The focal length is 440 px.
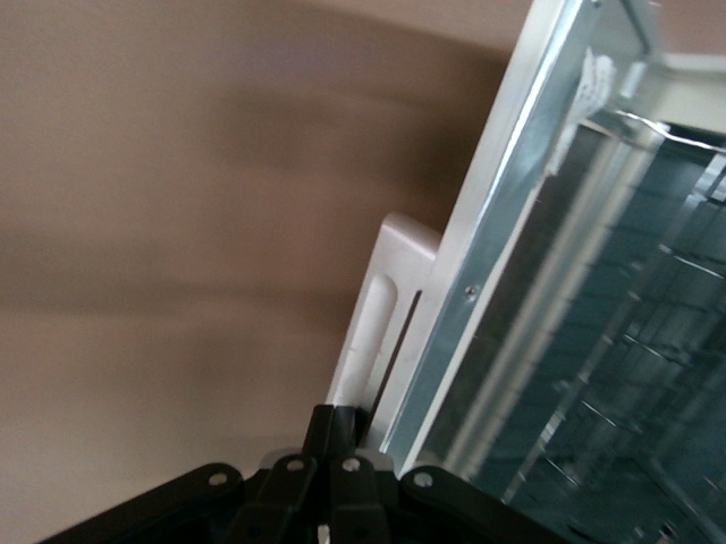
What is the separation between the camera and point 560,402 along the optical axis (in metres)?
0.275

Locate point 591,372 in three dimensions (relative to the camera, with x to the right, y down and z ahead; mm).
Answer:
(137, 61, 266)

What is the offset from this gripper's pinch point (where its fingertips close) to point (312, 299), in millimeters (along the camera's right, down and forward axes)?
(-23, -37, 105)

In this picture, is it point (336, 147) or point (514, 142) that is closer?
point (514, 142)

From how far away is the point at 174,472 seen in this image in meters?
0.298

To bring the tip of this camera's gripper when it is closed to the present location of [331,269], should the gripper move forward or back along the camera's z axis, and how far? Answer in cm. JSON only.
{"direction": "forward", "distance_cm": 9.8}

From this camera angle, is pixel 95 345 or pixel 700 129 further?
pixel 95 345

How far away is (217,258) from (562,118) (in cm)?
18.0

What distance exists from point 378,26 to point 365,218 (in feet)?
0.307

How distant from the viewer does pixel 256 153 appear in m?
0.212

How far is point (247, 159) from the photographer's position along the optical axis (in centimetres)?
21.2

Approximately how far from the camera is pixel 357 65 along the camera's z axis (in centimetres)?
20.4

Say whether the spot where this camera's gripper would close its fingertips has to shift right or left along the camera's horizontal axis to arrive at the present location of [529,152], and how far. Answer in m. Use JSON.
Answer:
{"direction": "right", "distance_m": 0.052}

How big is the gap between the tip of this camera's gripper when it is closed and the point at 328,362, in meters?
0.132

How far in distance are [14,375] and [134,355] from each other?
0.200 feet

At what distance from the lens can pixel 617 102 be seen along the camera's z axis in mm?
201

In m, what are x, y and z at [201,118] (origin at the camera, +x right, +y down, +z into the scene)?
(-0.076, -0.070, 0.198)

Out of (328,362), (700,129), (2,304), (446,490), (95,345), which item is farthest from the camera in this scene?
(328,362)

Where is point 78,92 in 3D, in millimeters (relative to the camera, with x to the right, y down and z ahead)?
(-122, -76, 182)

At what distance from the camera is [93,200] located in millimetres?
203

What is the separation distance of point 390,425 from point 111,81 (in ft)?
0.588

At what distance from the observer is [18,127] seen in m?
0.182

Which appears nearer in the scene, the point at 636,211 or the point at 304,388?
the point at 636,211

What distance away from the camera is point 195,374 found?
0.868ft

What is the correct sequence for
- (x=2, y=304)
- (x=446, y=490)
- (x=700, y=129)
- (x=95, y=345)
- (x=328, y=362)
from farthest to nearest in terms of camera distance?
(x=328, y=362), (x=95, y=345), (x=2, y=304), (x=700, y=129), (x=446, y=490)

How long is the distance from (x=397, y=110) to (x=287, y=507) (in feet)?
0.612
